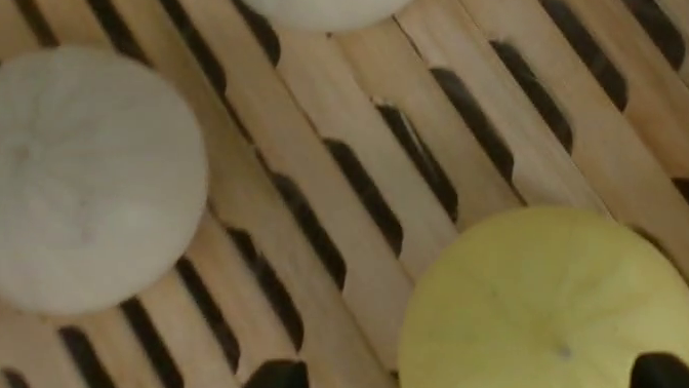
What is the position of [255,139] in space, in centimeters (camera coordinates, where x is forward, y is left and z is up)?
(21.2, 2.0, 1.2)

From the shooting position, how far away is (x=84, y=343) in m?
0.213

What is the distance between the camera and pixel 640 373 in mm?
111

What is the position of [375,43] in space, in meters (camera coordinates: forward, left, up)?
(0.213, -0.007, 0.035)

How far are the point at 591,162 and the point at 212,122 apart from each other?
0.283 ft

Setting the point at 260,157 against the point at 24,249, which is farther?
the point at 260,157

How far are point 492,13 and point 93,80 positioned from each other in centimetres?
8.8

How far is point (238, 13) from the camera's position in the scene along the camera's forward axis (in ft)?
0.716

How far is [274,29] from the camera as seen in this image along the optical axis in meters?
0.217

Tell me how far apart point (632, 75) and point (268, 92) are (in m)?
0.082

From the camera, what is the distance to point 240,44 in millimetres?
216

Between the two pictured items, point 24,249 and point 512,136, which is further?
point 512,136

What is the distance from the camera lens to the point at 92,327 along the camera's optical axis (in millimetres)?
209

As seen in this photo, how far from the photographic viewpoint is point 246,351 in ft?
0.670

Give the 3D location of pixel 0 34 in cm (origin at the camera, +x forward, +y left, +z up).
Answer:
(22.9, 8.1, 3.8)

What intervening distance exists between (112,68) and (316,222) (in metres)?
0.054

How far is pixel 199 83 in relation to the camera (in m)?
0.219

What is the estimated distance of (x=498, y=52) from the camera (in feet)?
0.695

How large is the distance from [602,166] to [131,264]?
10.1 centimetres

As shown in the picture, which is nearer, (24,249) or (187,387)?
(24,249)
